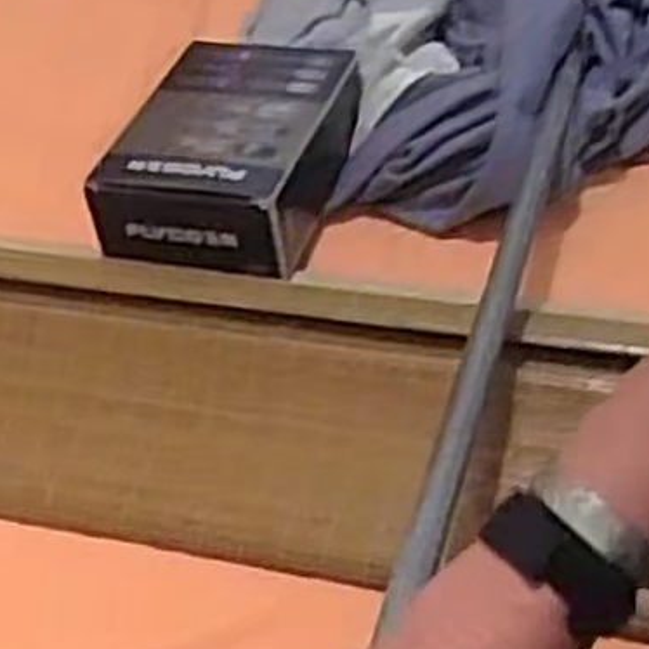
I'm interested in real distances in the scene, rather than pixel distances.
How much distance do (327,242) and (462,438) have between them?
31.0cm

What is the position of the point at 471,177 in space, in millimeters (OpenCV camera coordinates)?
(103, -102, 897)

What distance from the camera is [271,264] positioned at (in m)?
0.862

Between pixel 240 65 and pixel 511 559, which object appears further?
pixel 240 65

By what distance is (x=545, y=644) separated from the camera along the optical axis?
46.1cm

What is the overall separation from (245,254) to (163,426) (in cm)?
13.6

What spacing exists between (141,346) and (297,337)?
10.1cm

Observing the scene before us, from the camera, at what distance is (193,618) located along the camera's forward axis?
0.700 m

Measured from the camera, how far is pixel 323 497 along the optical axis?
0.739m

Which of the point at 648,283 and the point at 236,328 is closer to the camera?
the point at 236,328

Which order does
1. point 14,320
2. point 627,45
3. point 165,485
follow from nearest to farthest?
point 165,485, point 14,320, point 627,45

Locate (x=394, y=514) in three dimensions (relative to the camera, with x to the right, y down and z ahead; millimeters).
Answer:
(40, 108, 719)

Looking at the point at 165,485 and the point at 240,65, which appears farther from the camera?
the point at 240,65

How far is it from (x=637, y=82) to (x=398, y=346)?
0.933 feet

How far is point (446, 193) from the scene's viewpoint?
35.48 inches

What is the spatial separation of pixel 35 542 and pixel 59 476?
4.4 cm

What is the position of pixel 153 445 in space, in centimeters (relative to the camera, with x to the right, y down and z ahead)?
(-10.4, 7.4, 78.1)

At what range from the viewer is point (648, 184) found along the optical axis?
0.925 m

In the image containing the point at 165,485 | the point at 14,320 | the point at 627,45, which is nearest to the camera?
the point at 165,485

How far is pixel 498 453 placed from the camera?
0.741 metres

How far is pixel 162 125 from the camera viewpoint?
0.894m

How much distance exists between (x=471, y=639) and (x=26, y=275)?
0.501 meters

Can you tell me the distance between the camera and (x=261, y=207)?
84.0 centimetres
